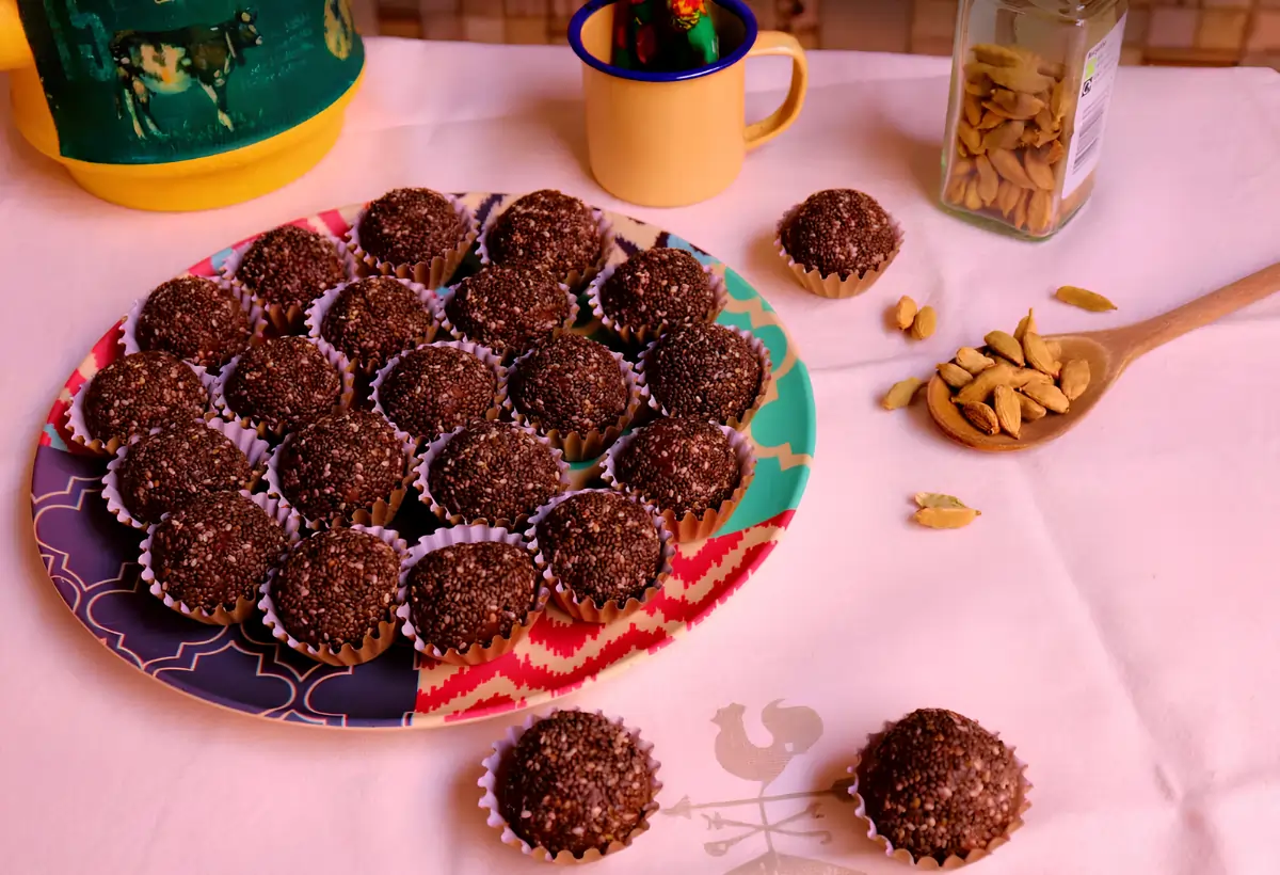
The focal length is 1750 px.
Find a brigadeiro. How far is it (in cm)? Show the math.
Position in the image: (571, 785)
Edge pixels: (485, 788), (659, 783)
Span in the image = √((659 − 485)² + (788 − 783)²) = 174 px
Real span ≈ 4.0 cm
Distance = focal length × real span ÷ span in the image = 1750 × 4.0 ÷ 174 = 40.2 cm
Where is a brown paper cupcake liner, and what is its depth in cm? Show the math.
Position in the image: (542, 852)
Edge pixels: (478, 784), (659, 806)
Span in the image = √((659 − 478)² + (806 − 784)²) = 182 px
Real span ≈ 4.3 cm
Distance = focal length × real span ÷ span in the image = 1750 × 4.3 ÷ 182 = 41.3 cm
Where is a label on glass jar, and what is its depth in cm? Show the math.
Position in the image: (1093, 107)
Edge pixels: (1065, 196), (1121, 17)
Span in the image = √((1121 − 1065)² + (196 − 17)²) = 188 px
Real span ≈ 5.6 cm
Distance = focal length × real span ÷ span in the image = 1750 × 5.6 ÷ 188 = 52.1 cm
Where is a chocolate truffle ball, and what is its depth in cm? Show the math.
Position in the image: (940, 785)
Edge pixels: (863, 773), (1020, 798)
Span in the image = √((1020 − 863)² + (798 − 773)²) = 159 px
Real span ≈ 3.6 cm
Distance = focal length × real span ÷ span in the image = 1750 × 3.6 ÷ 159 = 39.6 cm
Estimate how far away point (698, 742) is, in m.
0.430
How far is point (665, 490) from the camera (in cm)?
45.6
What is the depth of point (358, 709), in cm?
42.6
